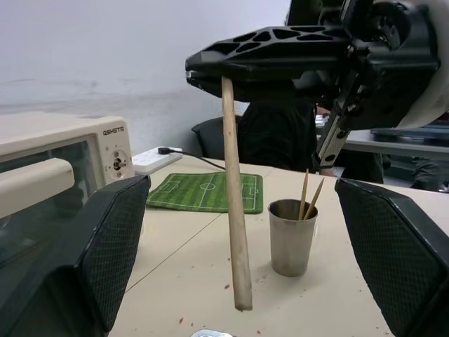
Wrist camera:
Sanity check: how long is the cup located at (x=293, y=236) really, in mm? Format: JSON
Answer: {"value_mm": 99}
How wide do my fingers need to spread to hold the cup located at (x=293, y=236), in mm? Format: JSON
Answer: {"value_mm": 53}
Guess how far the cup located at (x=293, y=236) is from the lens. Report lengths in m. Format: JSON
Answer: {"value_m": 0.330}
